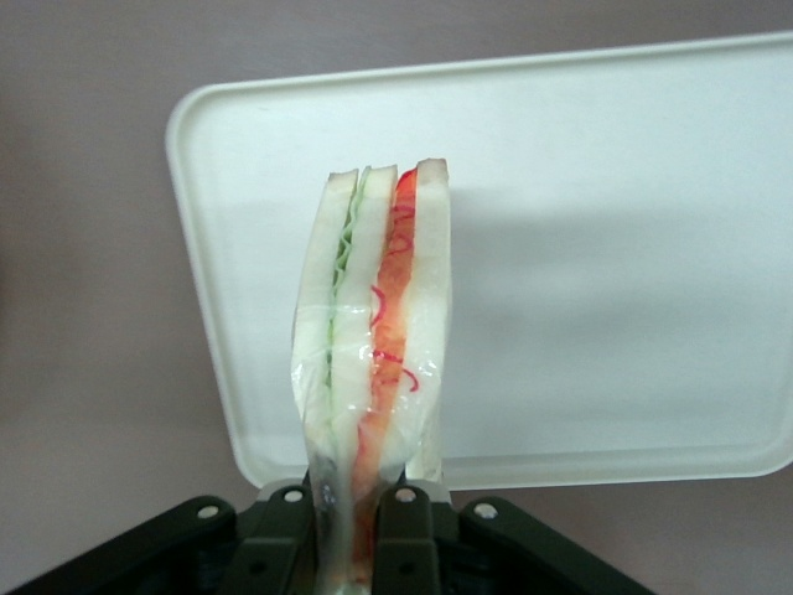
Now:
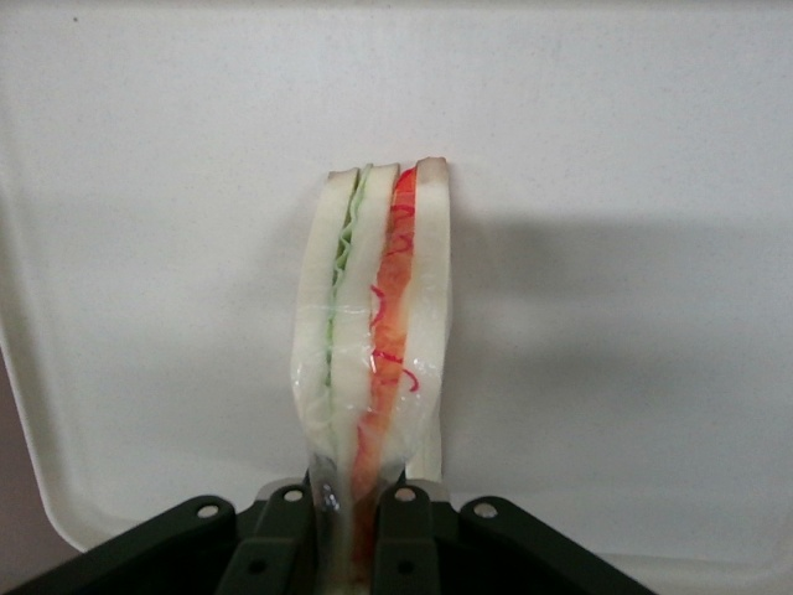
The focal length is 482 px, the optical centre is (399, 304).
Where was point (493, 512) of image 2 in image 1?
on the gripper
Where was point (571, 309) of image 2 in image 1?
[613, 270]
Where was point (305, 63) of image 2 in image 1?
[422, 121]
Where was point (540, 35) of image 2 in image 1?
[579, 89]
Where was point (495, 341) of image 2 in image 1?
[561, 298]
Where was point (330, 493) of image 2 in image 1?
on the gripper
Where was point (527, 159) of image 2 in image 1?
[575, 170]
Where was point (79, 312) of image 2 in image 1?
[259, 310]
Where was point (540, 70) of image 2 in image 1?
[581, 111]
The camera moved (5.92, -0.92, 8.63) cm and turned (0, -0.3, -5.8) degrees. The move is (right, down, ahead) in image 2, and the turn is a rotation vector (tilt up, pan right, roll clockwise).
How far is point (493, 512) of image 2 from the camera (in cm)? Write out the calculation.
In image 1: it moves with the camera, so can't triangulate
Estimated depth ≈ 10.7 cm
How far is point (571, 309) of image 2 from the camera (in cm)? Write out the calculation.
In image 1: (613, 270)
Lens distortion: small
Without the rotation = (613, 270) rotated by (0, 0.3, 5.8) degrees = (618, 292)
Shift in x = 618 − 571 = 47 px
Pixels from centre = 618 − 399 = 219 px
Depth = (focal length × move right − pixels from centre × move ahead) ÷ shift = (482 × 5.92 − 219 × 8.63) ÷ 47 = (2853.44 − 1889.97) ÷ 47 = 963.47 ÷ 47 = 20.5 cm
